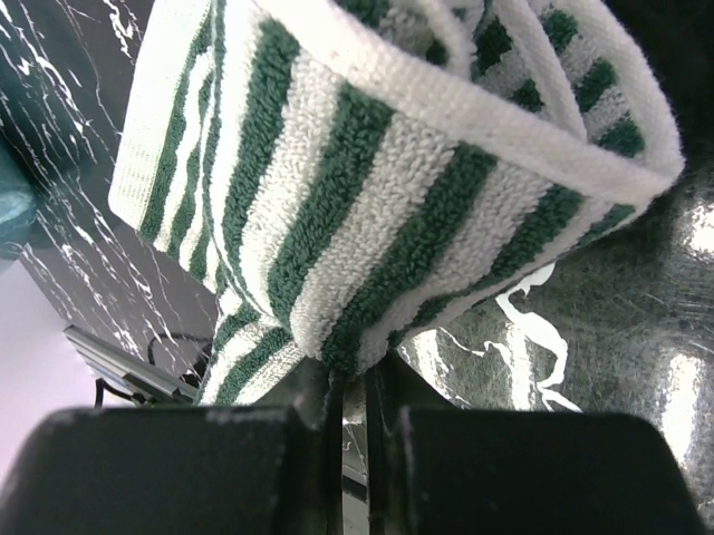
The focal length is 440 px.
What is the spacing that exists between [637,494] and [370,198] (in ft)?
0.188

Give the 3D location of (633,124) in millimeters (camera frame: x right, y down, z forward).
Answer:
(50, -27, 80)

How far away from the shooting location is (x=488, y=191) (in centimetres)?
7.2

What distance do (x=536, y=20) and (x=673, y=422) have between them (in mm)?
135

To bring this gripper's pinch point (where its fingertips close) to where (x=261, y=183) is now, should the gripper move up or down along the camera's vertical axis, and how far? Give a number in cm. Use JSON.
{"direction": "up", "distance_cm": 3.7}

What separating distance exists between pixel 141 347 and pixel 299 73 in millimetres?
489

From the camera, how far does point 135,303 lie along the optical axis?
0.410 meters

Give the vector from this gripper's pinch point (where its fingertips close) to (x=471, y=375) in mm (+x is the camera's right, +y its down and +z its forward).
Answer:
(49, 25, 40)

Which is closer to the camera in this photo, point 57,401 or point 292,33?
point 292,33

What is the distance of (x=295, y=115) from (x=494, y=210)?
0.122 ft

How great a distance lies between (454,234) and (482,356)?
114mm

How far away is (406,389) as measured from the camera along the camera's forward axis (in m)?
0.086

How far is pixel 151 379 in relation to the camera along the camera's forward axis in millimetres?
538

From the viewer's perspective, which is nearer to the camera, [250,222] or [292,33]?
[292,33]

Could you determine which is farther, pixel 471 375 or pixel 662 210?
pixel 471 375

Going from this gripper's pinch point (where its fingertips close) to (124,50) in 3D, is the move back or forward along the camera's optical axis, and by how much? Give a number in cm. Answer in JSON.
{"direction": "forward", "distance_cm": 5.6}

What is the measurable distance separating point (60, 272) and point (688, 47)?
60.0cm

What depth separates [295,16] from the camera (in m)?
0.064

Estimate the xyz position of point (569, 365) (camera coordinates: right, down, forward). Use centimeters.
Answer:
(7.4, 3.3, 15.5)

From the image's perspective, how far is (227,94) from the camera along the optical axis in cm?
7.9

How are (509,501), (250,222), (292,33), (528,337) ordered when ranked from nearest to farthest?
(509,501)
(292,33)
(250,222)
(528,337)

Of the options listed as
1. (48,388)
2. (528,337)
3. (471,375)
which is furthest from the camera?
(48,388)

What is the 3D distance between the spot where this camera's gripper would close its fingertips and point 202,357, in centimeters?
27.5

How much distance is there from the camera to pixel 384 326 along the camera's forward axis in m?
0.097

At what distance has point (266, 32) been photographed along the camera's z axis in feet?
0.222

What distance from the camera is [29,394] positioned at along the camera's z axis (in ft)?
2.267

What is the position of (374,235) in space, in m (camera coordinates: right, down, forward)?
(0.002, -0.007, 0.081)
